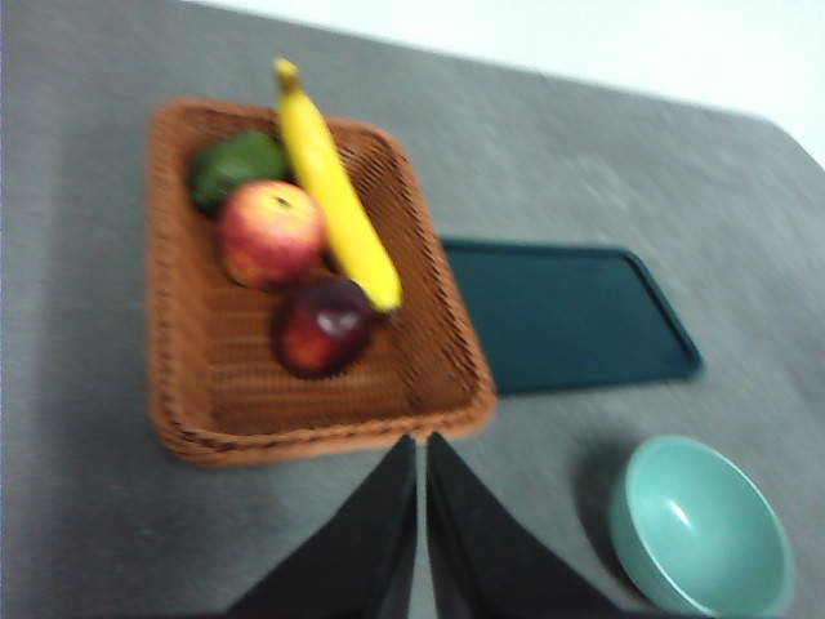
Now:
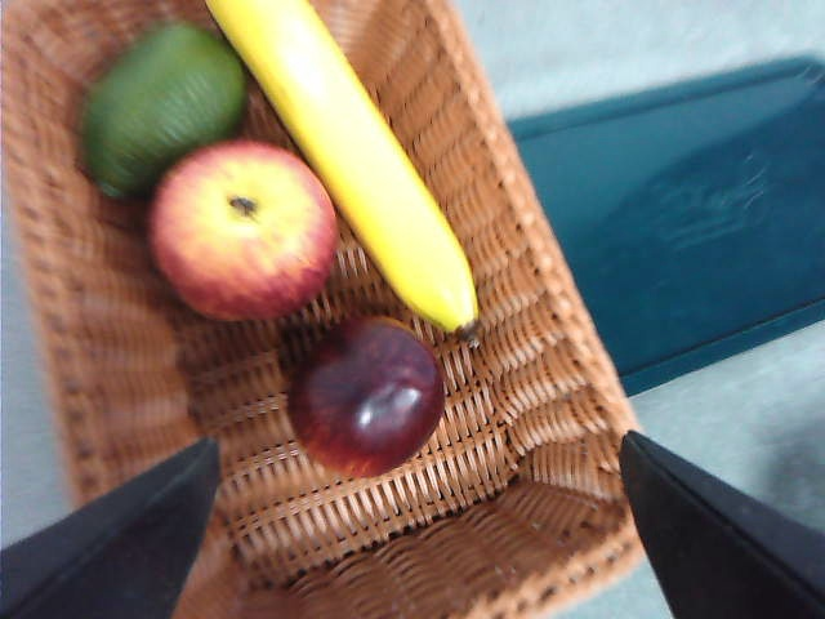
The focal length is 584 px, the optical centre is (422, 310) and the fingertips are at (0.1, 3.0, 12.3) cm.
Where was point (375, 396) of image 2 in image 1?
[332, 311]
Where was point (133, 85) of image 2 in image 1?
[228, 149]
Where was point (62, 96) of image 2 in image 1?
[184, 150]
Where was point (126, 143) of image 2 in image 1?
[219, 174]
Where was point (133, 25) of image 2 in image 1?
[230, 132]
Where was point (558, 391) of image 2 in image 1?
[443, 351]
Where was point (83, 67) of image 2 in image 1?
[198, 141]
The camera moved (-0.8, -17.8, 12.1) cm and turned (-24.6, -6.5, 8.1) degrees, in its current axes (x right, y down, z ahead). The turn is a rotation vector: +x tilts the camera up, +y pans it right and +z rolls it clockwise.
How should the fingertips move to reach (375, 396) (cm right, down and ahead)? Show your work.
Match in image 1: (332, 311)
Lens distortion: small
Corrected for the turn = (332, 311) rotated by (24.6, 6.5, -8.1) degrees = (377, 56)
Parallax in y = 56 - 396 = -340 px
Pixels from centre = 56 - 310 = -254 px
Depth = (focal length * move down - pixels from centre * move ahead) / parallax = (584 * (-17.8) - (-254) * 12.1) / (-340) = (-10395.2 - (-3073.4)) / (-340) = -7321.8 / (-340) = 21.5 cm
Right of the camera = (x - centre x) * depth / focal length = (375 - 422) * 21.5 / 584 = -1.7 cm
Down from the camera = (y - centre y) * depth / focal length = (396 - 310) * 21.5 / 584 = 3.2 cm
Offset = (right, down, depth) - fingertips = (-1.7, 3.2, 21.5) - (0.1, 3.0, 12.3) = (-1.8, 0.2, 9.2) cm
If I closed now, would that point be between the fingertips? no
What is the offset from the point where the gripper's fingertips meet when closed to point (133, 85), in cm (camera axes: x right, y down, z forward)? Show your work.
Match in image 1: (228, 149)
Lens distortion: small
Corrected for the turn = (228, 149) rotated by (24.6, 6.5, -8.1) degrees = (219, -131)
Parallax in y = -131 - 85 = -216 px
Pixels from centre = -131 - 310 = -441 px
Depth = (focal length * move down - pixels from centre * move ahead) / parallax = (584 * (-17.8) - (-441) * 12.1) / (-216) = (-10395.2 - (-5336.1)) / (-216) = -5059.1 / (-216) = 23.4 cm
Right of the camera = (x - centre x) * depth / focal length = (133 - 422) * 23.4 / 584 = -11.6 cm
Down from the camera = (y - centre y) * depth / focal length = (85 - 310) * 23.4 / 584 = -9.0 cm
Offset = (right, down, depth) - fingertips = (-11.6, -9.0, 23.4) - (0.1, 3.0, 12.3) = (-11.7, -12.0, 11.1) cm
If I closed now, would that point be between the fingertips? no
